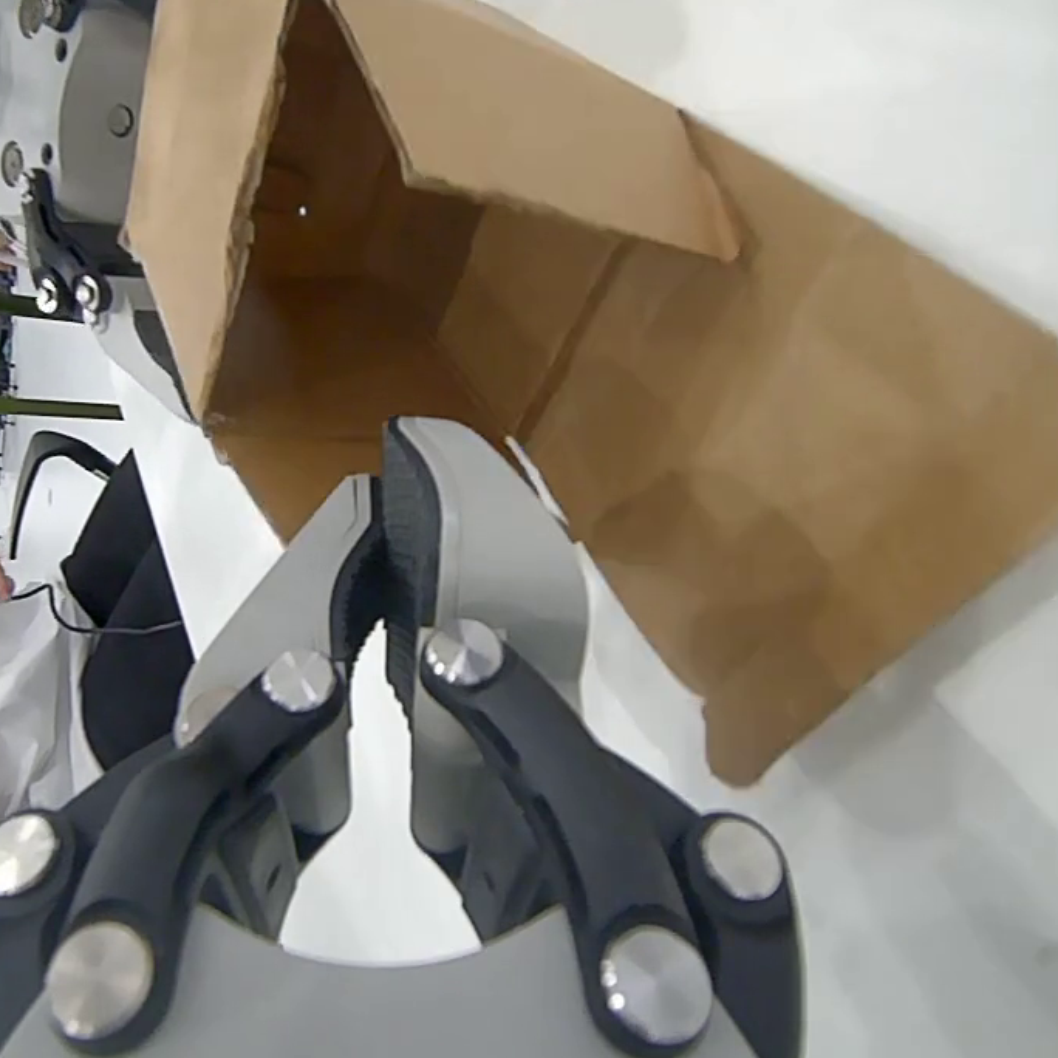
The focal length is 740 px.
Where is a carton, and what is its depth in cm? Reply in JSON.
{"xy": [809, 413], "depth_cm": 12.0}
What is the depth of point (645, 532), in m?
0.15
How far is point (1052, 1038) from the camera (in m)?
0.09
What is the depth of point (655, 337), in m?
0.15
